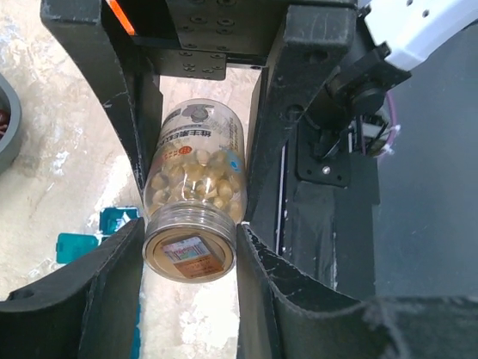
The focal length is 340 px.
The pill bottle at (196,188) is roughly 1.9 inches across.
